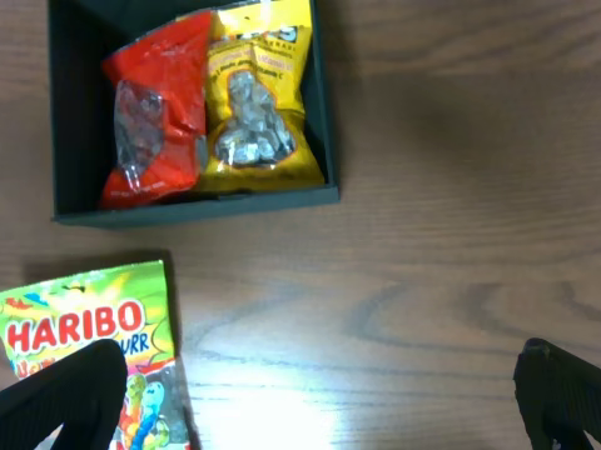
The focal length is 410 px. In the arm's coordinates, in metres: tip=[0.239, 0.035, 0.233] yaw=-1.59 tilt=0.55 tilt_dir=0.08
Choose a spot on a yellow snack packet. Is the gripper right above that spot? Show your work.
Yellow snack packet: at (261, 154)
Where the gripper would land: (336, 301)
Gap right in the picture ≈ -0.056 m
Gap up in the picture ≈ 0.112 m
Picture right, in the arm's axes = (cos(yaw), sin(yaw)) = (cos(-1.59), sin(-1.59)) = (-0.019, -1.000)
Picture up, in the arm's axes = (-sin(yaw), cos(yaw)) = (1.000, -0.019)
Move = gap right · picture right + gap up · picture up = -0.056 · (-0.019, -1.000) + 0.112 · (1.000, -0.019) = (0.113, 0.054) m
New position = tip + move = (0.239, 0.035) + (0.113, 0.054) = (0.352, 0.089) m
Distance to move = √(0.113² + 0.054²) = 0.125 m
Lined up (within 0.02 m)? 0.125 ≥ 0.02, so no
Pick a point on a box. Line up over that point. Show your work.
Box: at (93, 25)
Where the gripper would land: (336, 301)
Gap right in the picture ≈ -0.204 m
Gap up in the picture ≈ 0.229 m
Picture right, in the arm's axes = (cos(yaw), sin(yaw)) = (cos(-1.59), sin(-1.59)) = (-0.019, -1.000)
Picture up, in the arm's axes = (-sin(yaw), cos(yaw)) = (1.000, -0.019)
Move = gap right · picture right + gap up · picture up = -0.204 · (-0.019, -1.000) + 0.229 · (1.000, -0.019) = (0.233, 0.200) m
New position = tip + move = (0.239, 0.035) + (0.233, 0.200) = (0.472, 0.235) m
Distance to move = √(0.233² + 0.200²) = 0.307 m
Already lined up (within 0.02 m)? 0.307 ≥ 0.02, so no
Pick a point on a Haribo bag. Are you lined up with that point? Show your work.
Haribo bag: at (49, 316)
Where the gripper would land: (336, 301)
Gap right in the picture ≈ -0.225 m
Gap up in the picture ≈ -0.013 m
Picture right, in the arm's axes = (cos(yaw), sin(yaw)) = (cos(-1.59), sin(-1.59)) = (-0.019, -1.000)
Picture up, in the arm's axes = (-sin(yaw), cos(yaw)) = (1.000, -0.019)
Move = gap right · picture right + gap up · picture up = -0.225 · (-0.019, -1.000) + (-0.013) · (1.000, -0.019) = (-0.009, 0.225) m
New position = tip + move = (0.239, 0.035) + (-0.009, 0.225) = (0.230, 0.260) m
Distance to move = √((-0.009)² + 0.225²) = 0.225 m
Lined up (within 0.02 m)? 0.225 ≥ 0.02, so no
